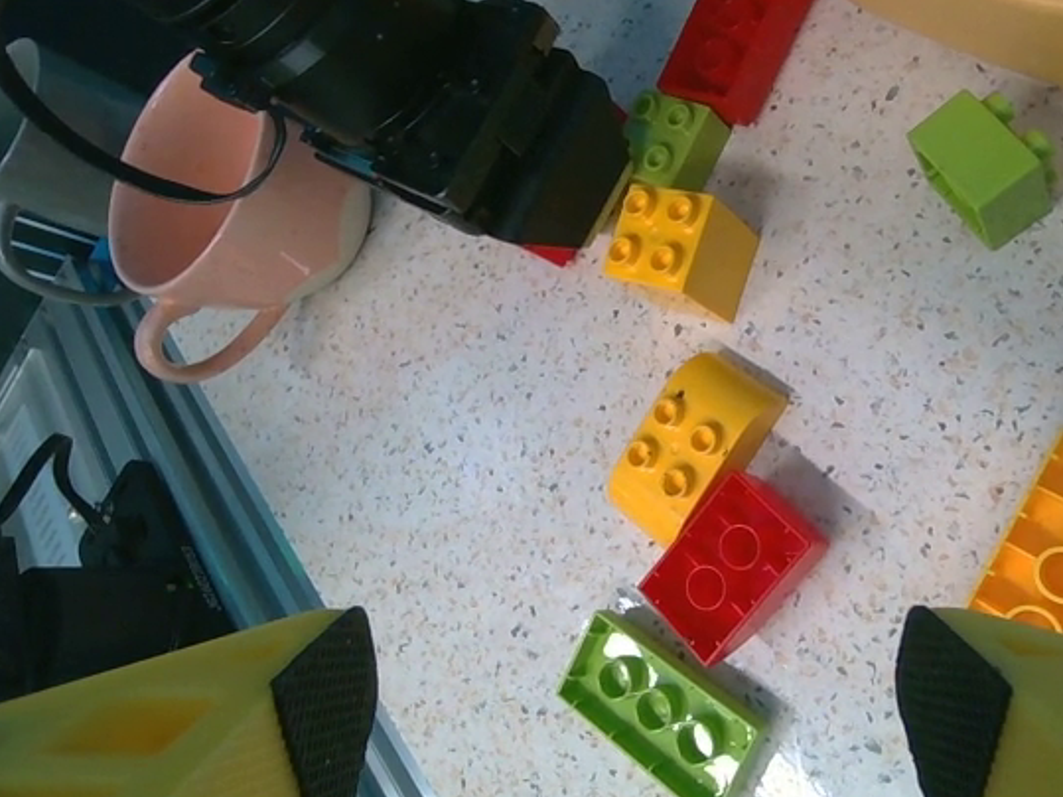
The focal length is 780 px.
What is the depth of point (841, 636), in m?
0.223
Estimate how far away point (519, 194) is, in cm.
23.7
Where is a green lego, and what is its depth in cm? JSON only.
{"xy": [996, 174], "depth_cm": 19.7}
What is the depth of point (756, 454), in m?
0.249
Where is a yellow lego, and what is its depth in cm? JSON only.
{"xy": [707, 427], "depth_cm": 23.5}
